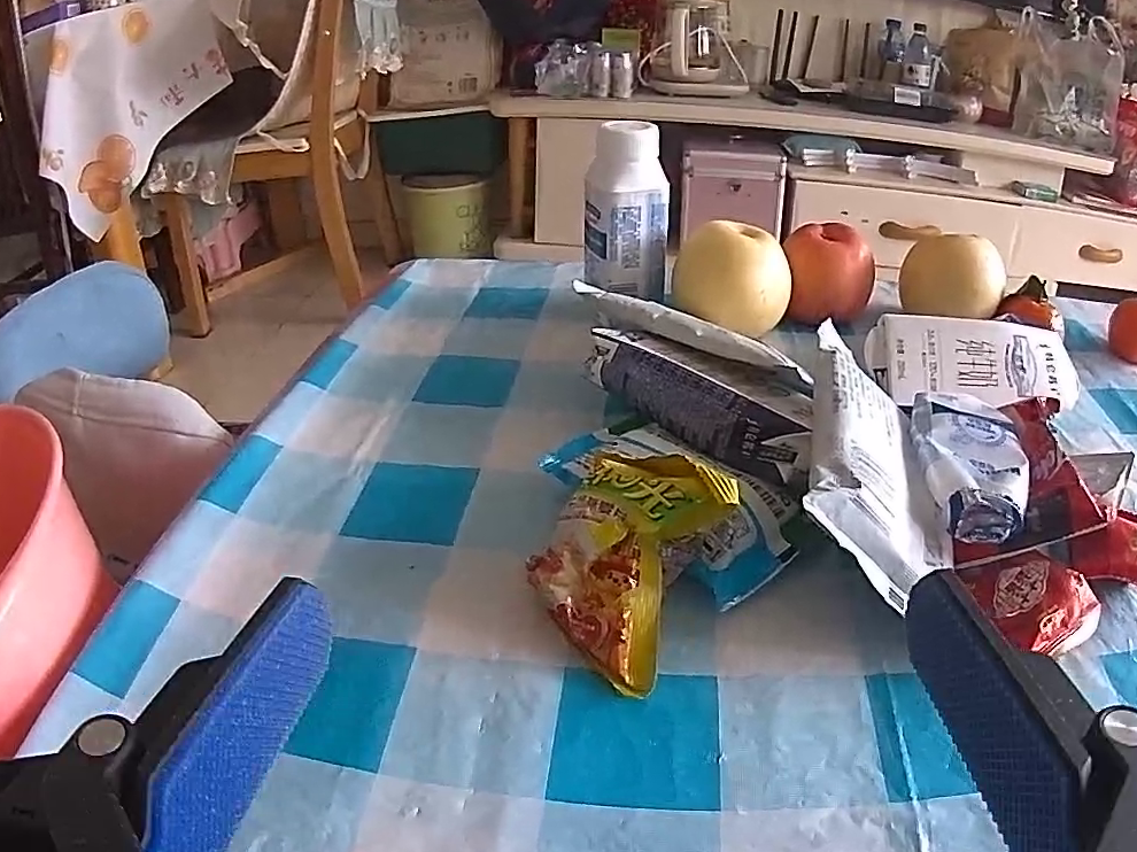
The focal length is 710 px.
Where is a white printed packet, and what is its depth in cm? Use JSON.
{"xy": [861, 464], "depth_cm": 24.7}
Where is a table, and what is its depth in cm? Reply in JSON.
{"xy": [505, 831], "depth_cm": 17.7}
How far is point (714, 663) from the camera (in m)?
0.24
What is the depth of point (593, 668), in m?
0.23
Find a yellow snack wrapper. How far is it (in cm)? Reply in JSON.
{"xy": [620, 579], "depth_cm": 23.9}
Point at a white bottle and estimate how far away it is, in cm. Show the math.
Pixel: (626, 208)
Edges: (582, 208), (668, 211)
Size in the image = sqrt((668 - 582)^2 + (211 - 208)^2) = 86 px
Real size: about 5.7 cm
Depth = focal length * real size / size in the image = 710 * 5.7 / 86 = 47.1 cm
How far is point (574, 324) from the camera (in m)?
0.47
